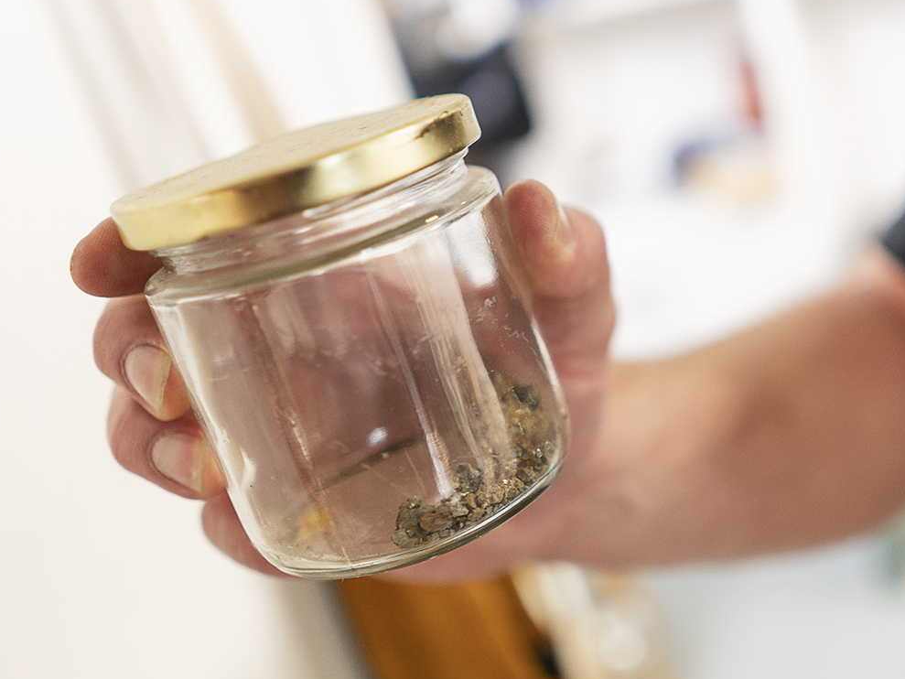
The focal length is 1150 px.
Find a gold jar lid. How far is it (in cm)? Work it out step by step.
Location: (296, 171)
Opposite edges: (118, 229), (472, 116)
Span in pixels = sqrt((472 - 118)^2 + (229 - 116)^2) = 372 px
Real span: about 7.2 cm
Distance = focal length * real span / span in pixels = 1150 * 7.2 / 372 = 22.3 cm
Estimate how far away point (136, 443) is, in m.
0.267
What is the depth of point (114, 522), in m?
0.287
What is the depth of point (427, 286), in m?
0.251
